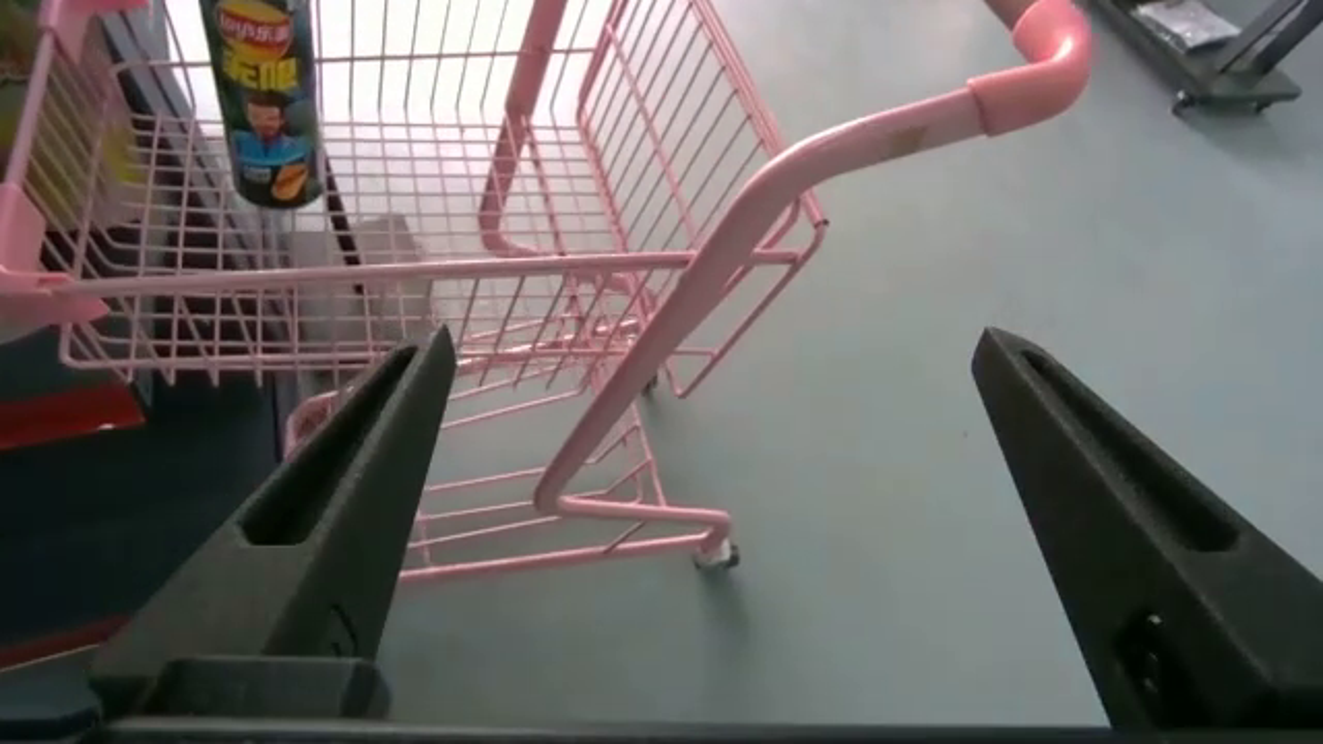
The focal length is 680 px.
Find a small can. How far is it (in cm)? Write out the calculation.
Position in the image: (267, 100)
Edges: (223, 107), (313, 98)
Apparent span = √((313 − 223)² + (107 − 98)²) = 90 px
Physical span ≈ 6.0 cm
Depth = focal length × physical span / apparent span = 680 × 6.0 / 90 = 45.3 cm
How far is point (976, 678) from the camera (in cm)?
109.0
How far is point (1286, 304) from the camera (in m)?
1.776
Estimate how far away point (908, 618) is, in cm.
113.1
